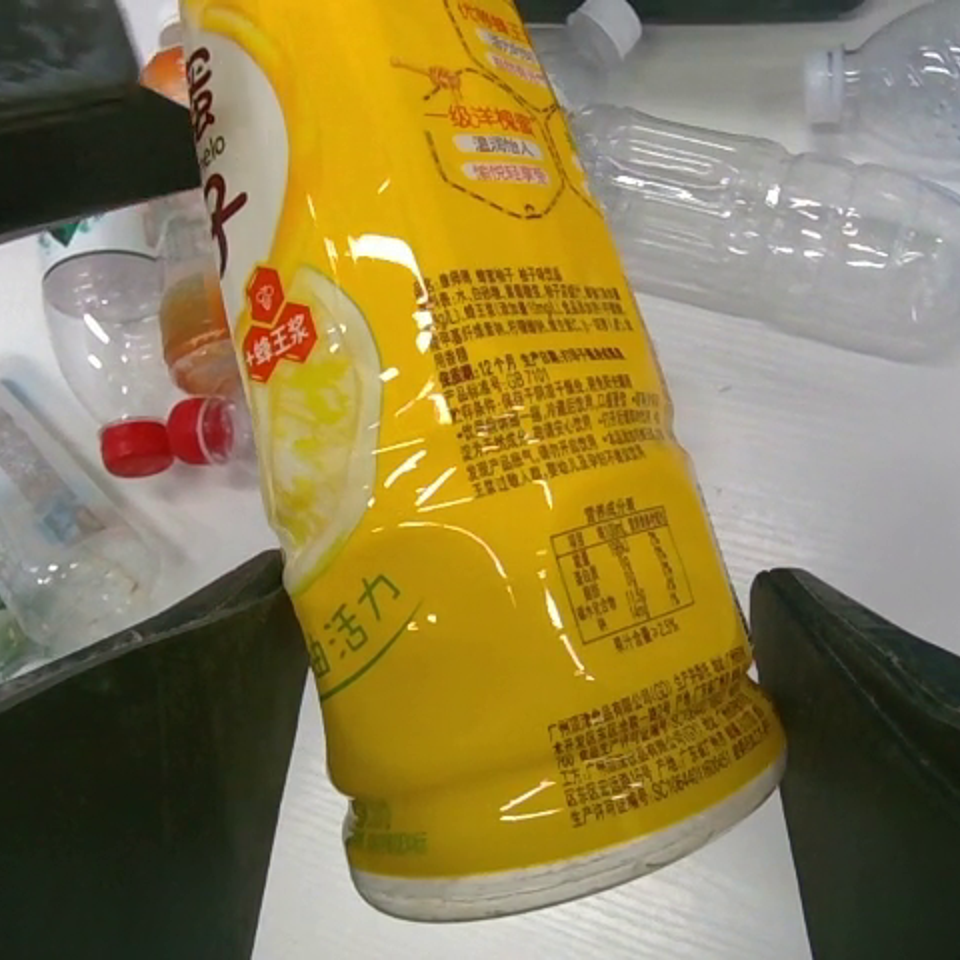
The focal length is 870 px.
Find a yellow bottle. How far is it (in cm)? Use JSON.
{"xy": [559, 741], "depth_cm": 9.8}
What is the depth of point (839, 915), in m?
0.108
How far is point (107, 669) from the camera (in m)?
0.094
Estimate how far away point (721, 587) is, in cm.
11.7
